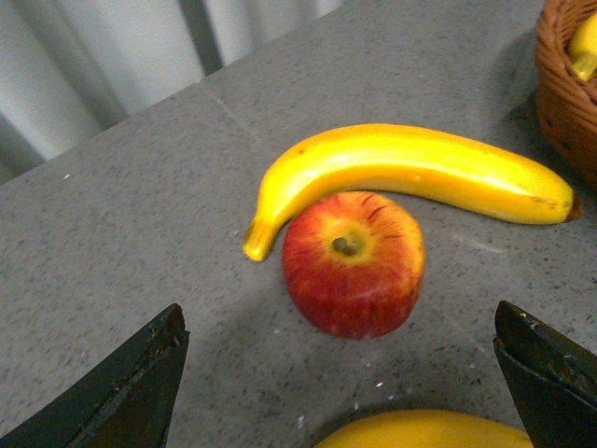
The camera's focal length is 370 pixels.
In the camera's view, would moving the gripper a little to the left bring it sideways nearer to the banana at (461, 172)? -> no
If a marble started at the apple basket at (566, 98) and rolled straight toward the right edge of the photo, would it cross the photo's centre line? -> no
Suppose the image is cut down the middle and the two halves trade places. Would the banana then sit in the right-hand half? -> no
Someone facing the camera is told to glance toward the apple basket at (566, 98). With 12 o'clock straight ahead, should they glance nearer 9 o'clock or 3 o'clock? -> 9 o'clock
